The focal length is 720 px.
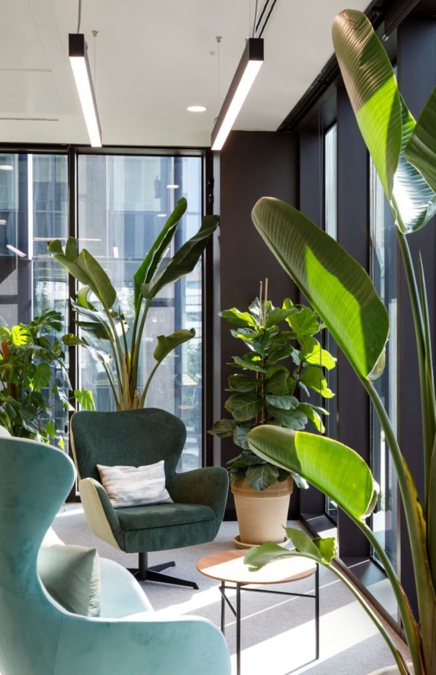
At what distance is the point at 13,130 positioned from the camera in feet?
18.8

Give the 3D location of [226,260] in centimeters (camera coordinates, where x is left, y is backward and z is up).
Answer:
(-7, -578, 61)

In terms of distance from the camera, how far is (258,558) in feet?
5.22

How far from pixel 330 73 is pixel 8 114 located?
7.75 ft

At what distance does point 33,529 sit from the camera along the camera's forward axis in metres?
1.84

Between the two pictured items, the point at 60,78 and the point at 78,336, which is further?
the point at 78,336

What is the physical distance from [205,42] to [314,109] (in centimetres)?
124

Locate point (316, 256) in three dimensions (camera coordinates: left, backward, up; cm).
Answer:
(-19, -136, 15)

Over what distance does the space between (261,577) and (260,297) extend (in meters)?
2.82

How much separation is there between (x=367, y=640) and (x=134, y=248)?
13.0ft

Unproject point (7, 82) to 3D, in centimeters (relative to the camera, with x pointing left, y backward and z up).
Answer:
(124, -424, 150)

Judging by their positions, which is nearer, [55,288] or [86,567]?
[86,567]

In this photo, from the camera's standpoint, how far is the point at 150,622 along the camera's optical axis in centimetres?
186

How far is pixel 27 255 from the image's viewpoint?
20.5ft

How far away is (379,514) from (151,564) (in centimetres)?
151

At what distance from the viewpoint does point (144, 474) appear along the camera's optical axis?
425 centimetres

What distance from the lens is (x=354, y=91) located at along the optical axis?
1.40 m

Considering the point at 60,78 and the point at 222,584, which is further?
the point at 60,78

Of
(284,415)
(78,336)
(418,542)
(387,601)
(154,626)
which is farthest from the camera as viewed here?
(78,336)

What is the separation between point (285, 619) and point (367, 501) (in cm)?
243

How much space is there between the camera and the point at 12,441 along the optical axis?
1853 millimetres

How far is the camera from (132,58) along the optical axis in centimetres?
427

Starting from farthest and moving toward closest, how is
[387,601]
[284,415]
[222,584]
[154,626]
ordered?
1. [284,415]
2. [387,601]
3. [222,584]
4. [154,626]
